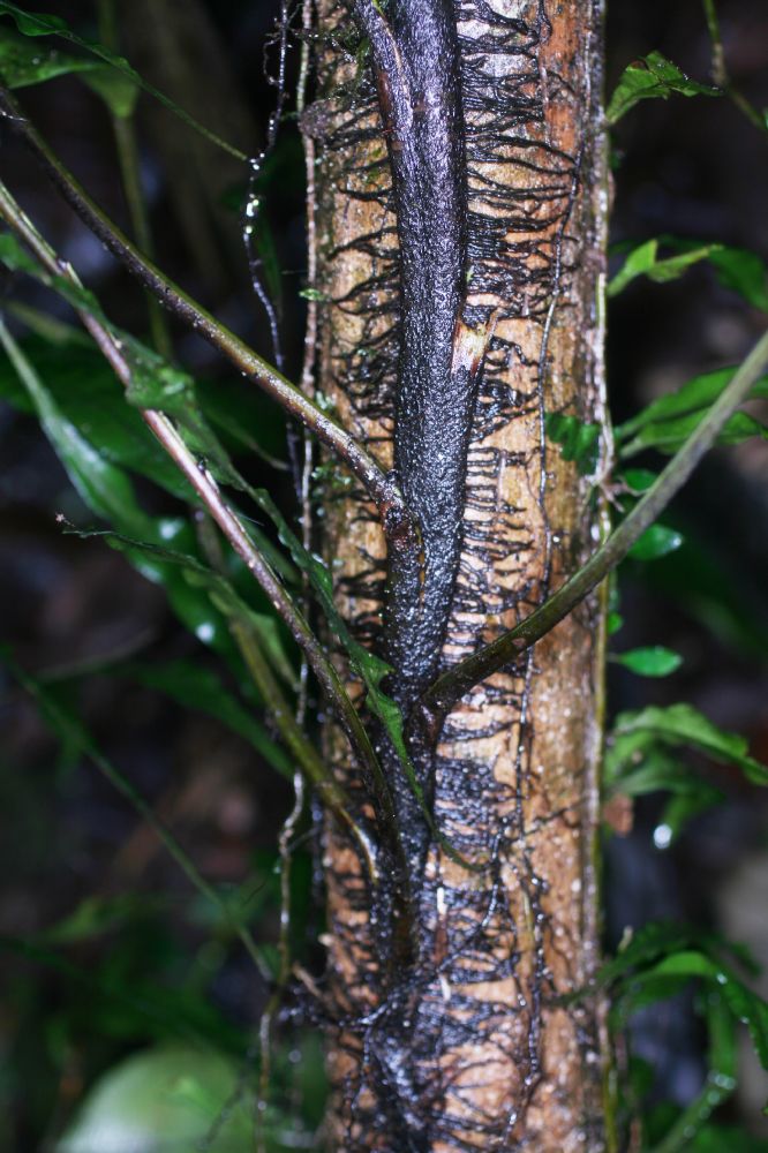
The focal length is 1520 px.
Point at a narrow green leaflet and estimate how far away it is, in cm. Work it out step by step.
Position in the image: (210, 587)
Edges: (69, 529), (295, 675)
Apparent size = sqrt((295 - 69)**2 + (675 - 529)**2) = 269 px
Actual size ~ 8.0 cm
Distance from the camera = focal length * actual size / apparent size = 1520 * 8.0 / 269 = 45.2 cm
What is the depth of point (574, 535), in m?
0.44
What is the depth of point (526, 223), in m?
0.40
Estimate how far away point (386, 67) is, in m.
0.37
